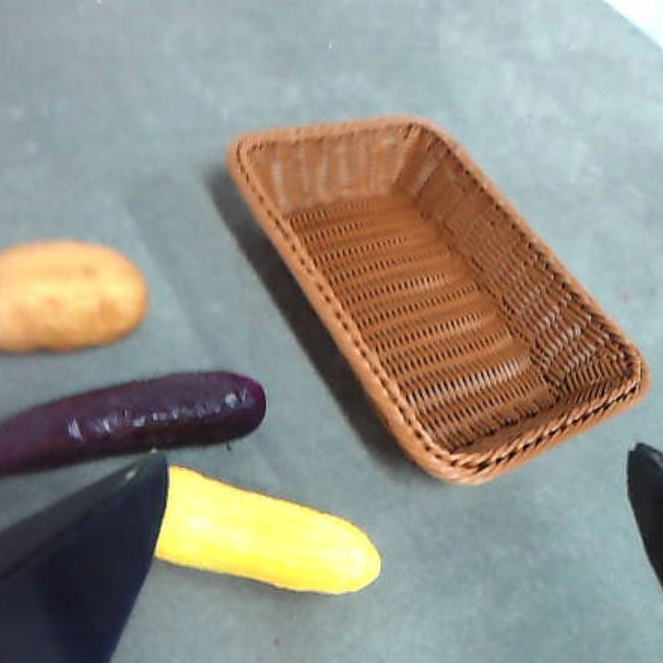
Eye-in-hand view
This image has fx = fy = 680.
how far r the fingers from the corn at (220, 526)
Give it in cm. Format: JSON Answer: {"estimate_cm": 22.6}
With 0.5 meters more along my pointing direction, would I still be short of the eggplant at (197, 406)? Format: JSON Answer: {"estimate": false}
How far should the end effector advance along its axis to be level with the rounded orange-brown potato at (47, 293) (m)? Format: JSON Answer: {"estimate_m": 0.238}
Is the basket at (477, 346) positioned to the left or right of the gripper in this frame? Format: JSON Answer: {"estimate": "right"}
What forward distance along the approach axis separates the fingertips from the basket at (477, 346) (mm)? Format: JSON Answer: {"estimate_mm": 353}
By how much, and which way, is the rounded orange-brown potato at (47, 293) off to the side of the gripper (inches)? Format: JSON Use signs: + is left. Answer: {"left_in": 7.5}
